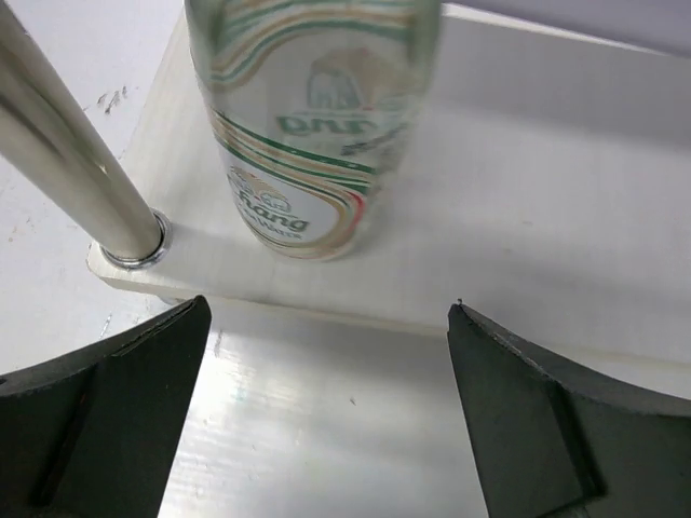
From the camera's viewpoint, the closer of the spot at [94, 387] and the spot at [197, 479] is the spot at [94, 387].
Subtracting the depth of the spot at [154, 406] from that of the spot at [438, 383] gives 137 mm.
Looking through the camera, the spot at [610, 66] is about 261 mm away.
